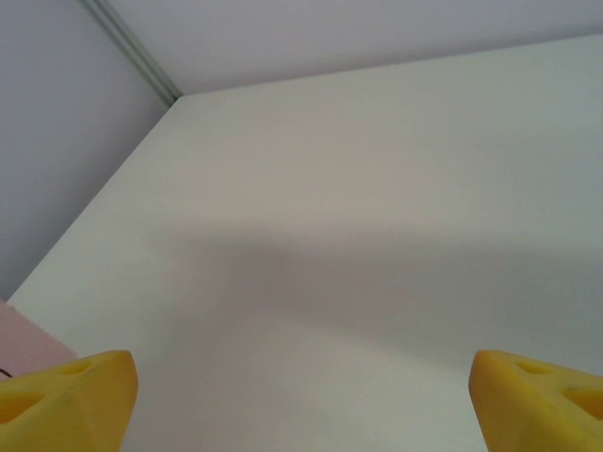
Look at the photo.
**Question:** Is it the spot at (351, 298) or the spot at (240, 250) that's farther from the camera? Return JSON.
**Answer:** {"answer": "spot at (240, 250)"}

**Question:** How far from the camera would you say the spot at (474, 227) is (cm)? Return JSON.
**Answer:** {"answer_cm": 31}

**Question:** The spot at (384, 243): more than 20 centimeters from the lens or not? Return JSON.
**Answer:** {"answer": true}

